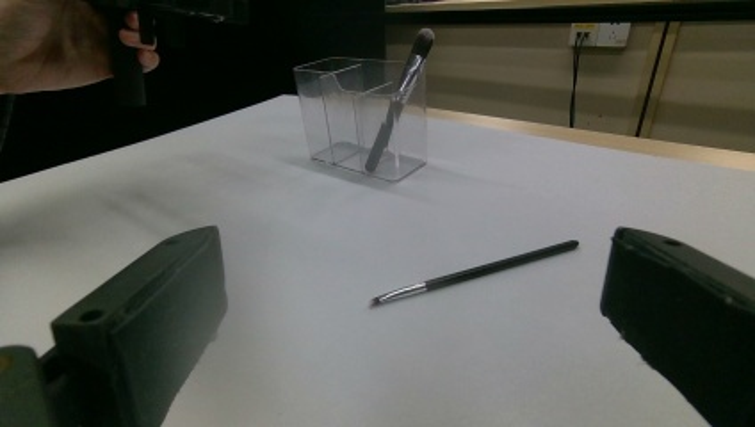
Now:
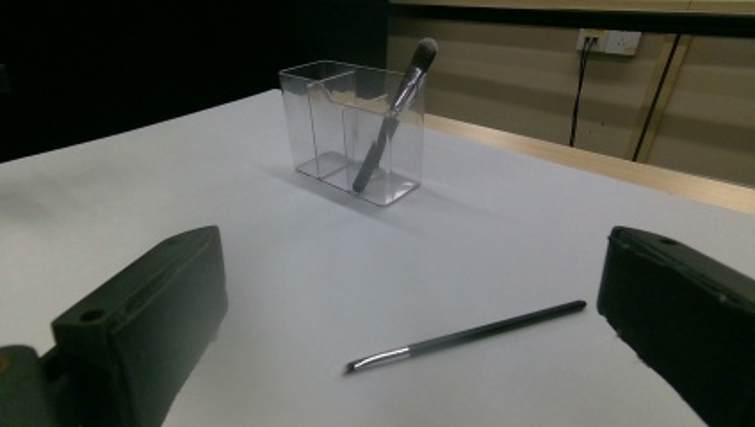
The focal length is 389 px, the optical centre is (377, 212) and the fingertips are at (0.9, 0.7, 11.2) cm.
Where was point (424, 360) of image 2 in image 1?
[438, 294]
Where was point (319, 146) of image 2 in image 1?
[333, 135]
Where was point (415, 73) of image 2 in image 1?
[416, 60]
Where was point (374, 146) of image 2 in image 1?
[383, 126]
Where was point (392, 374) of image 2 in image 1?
[410, 307]
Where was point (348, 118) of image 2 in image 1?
[358, 104]
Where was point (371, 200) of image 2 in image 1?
[382, 177]
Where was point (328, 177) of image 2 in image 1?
[342, 161]
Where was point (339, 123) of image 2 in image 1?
[350, 110]
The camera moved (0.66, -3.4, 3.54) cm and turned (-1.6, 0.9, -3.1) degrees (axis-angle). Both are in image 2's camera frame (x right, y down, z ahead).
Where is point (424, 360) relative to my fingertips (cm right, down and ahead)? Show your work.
Match in image 1: (438, 294)
Lens distortion: small
Without the rotation = (438, 294) rotated by (1.6, -0.9, 3.1) degrees = (427, 286)
Disparity in y = 286 - 360 = -74 px
Pixels from centre = 286 - 212 = 74 px
Depth = (focal length * move down - pixels from centre * move ahead) / disparity = (389 * (-3.4) - 74 * 3.54) / (-74) = (-1322.6 - 261.96) / (-74) = -1584.56 / (-74) = 21.4 cm
Right of the camera = (x - centre x) * depth / focal length = (424 - 377) * 21.4 / 389 = 2.6 cm
Down from the camera = (y - centre y) * depth / focal length = (360 - 212) * 21.4 / 389 = 8.1 cm
From the fingertips = (right, down, depth) - fingertips = (2.6, 8.1, 21.4) - (0.9, 0.7, 11.2) = (1.7, 7.4, 10.2) cm
Is that point where the fingertips would close? no
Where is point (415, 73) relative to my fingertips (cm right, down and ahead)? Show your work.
Match in image 1: (416, 60)
Lens distortion: small
Without the rotation = (416, 60) rotated by (1.6, -0.9, 3.1) degrees = (419, 50)
Disparity in y = 50 - 73 = -23 px
Pixels from centre = 50 - 212 = -162 px
Depth = (focal length * move down - pixels from centre * move ahead) / disparity = (389 * (-3.4) - (-162) * 3.54) / (-23) = (-1322.6 - (-573.48)) / (-23) = -749.12 / (-23) = 32.6 cm
Right of the camera = (x - centre x) * depth / focal length = (415 - 377) * 32.6 / 389 = 3.2 cm
Down from the camera = (y - centre y) * depth / focal length = (73 - 212) * 32.6 / 389 = -11.6 cm
From the fingertips = (right, down, depth) - fingertips = (3.2, -11.6, 32.6) - (0.9, 0.7, 11.2) = (2.3, -12.3, 21.4) cm
Is that point where the fingertips would close? no
